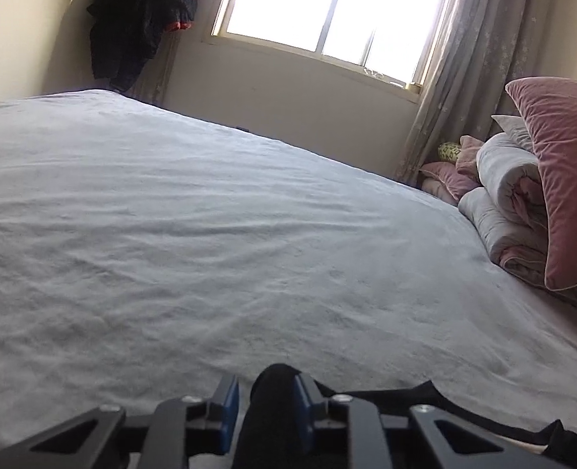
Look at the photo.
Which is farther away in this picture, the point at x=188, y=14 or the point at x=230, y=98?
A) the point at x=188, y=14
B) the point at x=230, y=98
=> B
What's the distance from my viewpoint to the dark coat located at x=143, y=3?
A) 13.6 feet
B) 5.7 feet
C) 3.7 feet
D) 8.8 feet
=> B
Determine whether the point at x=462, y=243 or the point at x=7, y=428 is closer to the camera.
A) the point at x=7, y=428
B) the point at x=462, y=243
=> A
